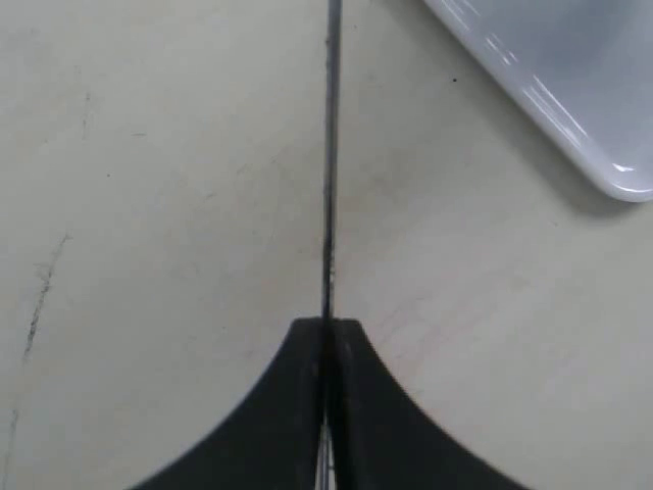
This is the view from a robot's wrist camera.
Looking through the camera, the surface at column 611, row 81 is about 10.3 inches away.
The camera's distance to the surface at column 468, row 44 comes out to 9.9 inches.
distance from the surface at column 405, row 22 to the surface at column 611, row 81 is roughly 4.4 inches
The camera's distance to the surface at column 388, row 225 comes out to 10.3 inches.
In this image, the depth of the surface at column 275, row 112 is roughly 10.0 inches.
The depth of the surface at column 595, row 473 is 10.8 inches.
